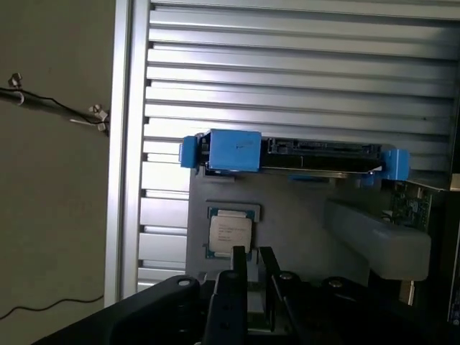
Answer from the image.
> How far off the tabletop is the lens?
0.30 m
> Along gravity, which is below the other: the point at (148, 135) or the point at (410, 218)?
The point at (148, 135)
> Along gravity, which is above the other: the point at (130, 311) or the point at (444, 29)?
The point at (130, 311)
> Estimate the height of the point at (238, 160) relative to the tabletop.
0.16 m
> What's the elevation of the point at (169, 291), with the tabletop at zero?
0.21 m
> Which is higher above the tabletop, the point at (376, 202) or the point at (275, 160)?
The point at (275, 160)
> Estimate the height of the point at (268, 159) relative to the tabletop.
0.15 m
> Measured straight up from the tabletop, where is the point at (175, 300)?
0.21 m
